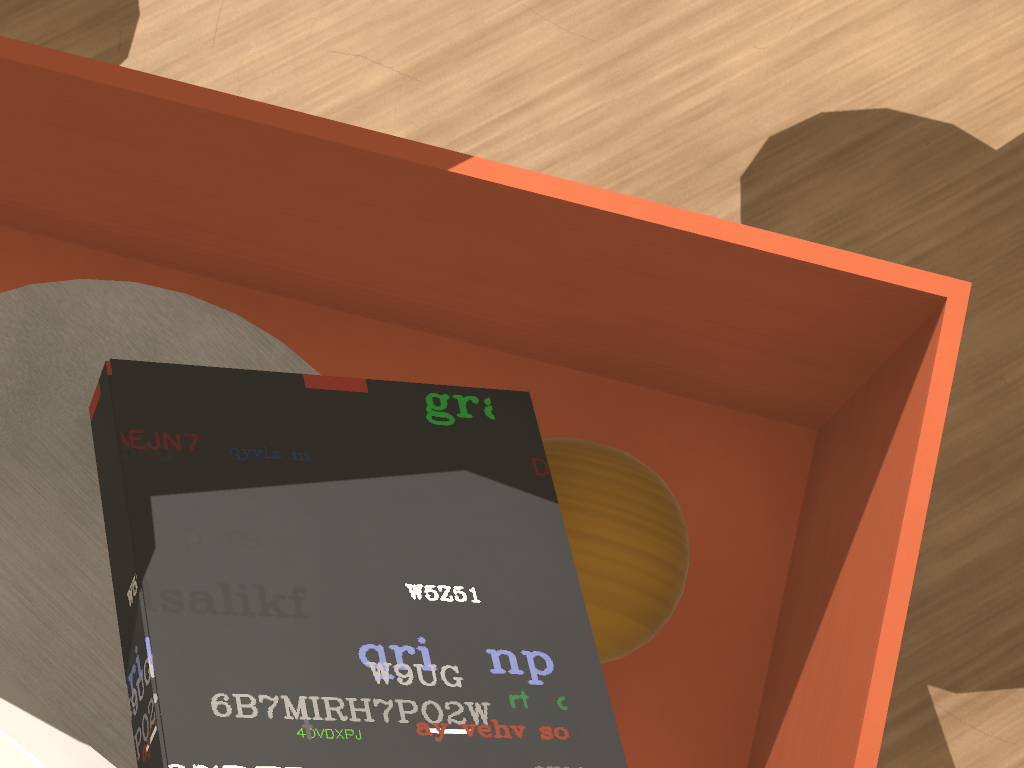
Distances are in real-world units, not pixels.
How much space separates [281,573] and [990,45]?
1.128 ft

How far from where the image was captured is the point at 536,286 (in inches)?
33.82

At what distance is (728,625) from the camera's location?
3.035ft

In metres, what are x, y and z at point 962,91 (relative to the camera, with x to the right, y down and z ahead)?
(0.152, -0.098, 0.979)

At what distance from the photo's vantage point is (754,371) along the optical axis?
2.931ft

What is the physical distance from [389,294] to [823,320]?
148 millimetres

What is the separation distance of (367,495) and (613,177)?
192mm

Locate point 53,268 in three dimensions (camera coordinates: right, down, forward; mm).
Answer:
(-146, -37, 928)

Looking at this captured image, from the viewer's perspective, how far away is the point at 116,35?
951 mm

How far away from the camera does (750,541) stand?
93.2 cm

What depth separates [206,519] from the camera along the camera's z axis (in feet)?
2.58

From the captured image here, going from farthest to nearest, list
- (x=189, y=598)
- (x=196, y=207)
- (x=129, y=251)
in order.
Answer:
(x=129, y=251) > (x=196, y=207) > (x=189, y=598)

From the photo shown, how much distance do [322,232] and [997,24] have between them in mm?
267

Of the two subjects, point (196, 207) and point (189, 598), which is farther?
point (196, 207)

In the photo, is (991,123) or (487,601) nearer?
(487,601)

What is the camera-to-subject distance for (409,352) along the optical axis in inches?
36.79

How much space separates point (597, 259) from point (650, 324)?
5.6cm

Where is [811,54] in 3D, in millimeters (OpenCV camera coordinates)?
(100, -110, 976)

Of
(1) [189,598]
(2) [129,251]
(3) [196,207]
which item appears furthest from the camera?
(2) [129,251]

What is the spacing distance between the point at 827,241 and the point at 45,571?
288 millimetres

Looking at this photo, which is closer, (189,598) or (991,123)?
(189,598)

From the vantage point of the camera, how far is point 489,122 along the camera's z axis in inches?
37.73

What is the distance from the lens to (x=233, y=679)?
752 millimetres
